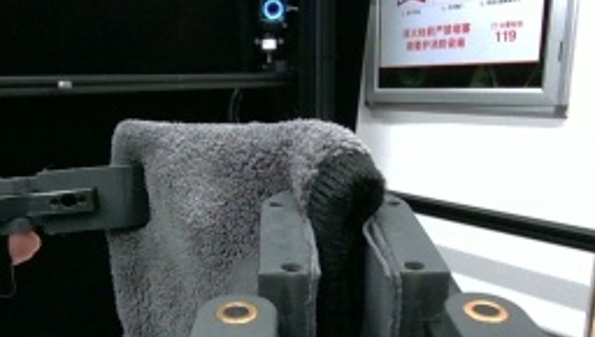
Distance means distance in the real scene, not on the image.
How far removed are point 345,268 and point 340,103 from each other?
4.827 feet

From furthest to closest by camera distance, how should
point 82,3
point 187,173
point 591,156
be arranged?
point 591,156, point 82,3, point 187,173

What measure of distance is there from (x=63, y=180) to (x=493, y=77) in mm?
1362

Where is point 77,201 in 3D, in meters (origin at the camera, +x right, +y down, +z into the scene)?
(-0.083, 0.012, 0.188)

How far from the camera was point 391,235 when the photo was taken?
3.53 inches

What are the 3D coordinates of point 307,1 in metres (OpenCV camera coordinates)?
(0.028, -0.465, 1.440)

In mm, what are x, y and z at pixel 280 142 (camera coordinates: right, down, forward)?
(-4, -6, 118)

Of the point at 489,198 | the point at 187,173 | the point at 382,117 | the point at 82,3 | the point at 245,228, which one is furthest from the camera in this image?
the point at 382,117

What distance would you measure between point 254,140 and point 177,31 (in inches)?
48.83

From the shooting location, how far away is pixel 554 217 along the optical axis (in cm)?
132.6

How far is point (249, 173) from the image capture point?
13.3cm

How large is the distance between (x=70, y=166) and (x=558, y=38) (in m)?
1.21

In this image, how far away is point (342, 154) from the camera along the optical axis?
3.72 inches

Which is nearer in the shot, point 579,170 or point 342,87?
point 579,170

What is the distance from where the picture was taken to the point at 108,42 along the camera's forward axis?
116.3 centimetres

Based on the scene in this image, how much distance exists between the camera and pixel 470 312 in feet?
0.23

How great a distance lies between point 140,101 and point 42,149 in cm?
26.3

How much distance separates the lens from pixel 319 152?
96 mm

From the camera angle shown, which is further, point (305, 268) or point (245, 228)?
point (245, 228)

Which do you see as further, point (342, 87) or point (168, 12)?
point (342, 87)

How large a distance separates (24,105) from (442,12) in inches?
43.49

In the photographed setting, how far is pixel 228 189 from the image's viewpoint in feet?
0.47

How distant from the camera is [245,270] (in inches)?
5.40
